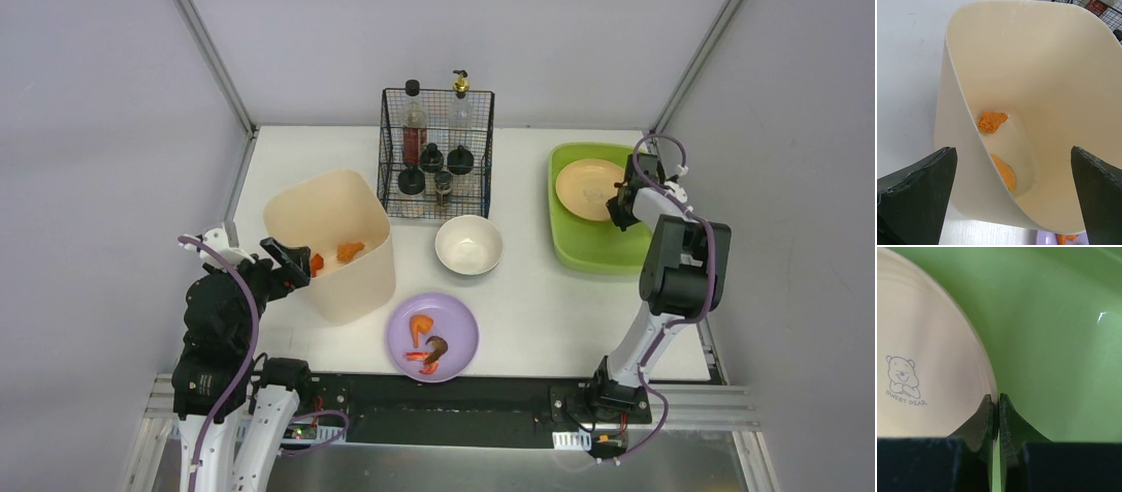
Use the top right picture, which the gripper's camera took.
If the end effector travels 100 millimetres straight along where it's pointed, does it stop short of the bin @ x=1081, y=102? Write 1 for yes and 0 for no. 1
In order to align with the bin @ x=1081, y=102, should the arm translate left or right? right
